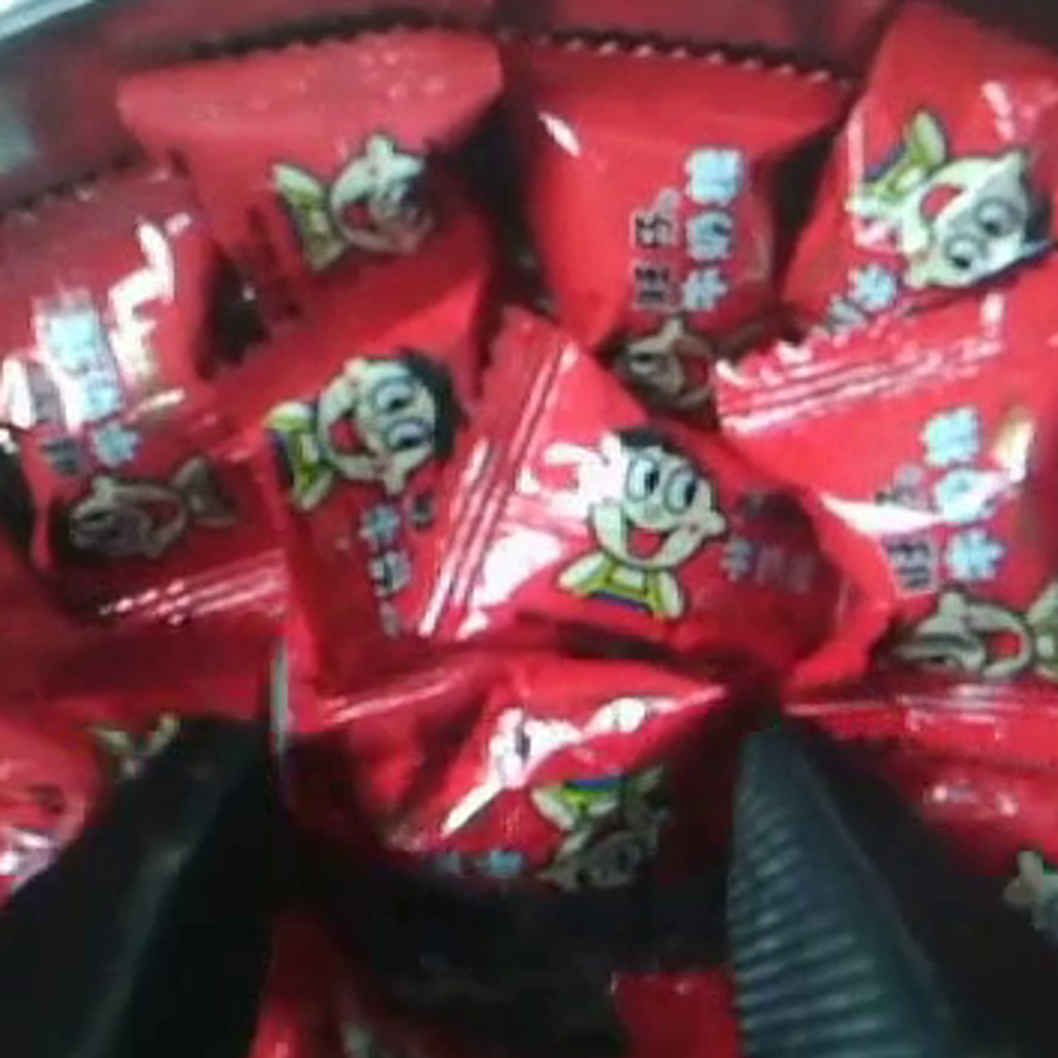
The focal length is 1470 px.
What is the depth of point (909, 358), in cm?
11.6
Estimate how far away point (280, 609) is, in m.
0.133
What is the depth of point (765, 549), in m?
0.119
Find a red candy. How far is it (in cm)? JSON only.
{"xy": [651, 199], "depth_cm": 12.3}
